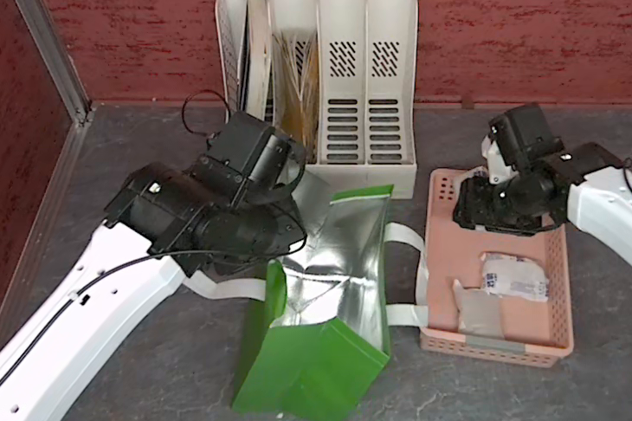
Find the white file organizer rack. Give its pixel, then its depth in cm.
(319, 68), 104.5 cm
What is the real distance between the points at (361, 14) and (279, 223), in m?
0.54
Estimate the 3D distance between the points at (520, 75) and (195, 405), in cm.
82.3
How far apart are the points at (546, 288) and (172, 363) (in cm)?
56.8
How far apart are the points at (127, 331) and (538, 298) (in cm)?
67.0
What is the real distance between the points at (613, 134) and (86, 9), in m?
0.99
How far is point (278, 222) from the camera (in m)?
0.65
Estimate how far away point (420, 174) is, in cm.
104.1
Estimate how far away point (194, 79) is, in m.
1.23
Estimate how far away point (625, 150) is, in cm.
117.3
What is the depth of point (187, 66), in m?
1.19
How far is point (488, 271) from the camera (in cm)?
96.4
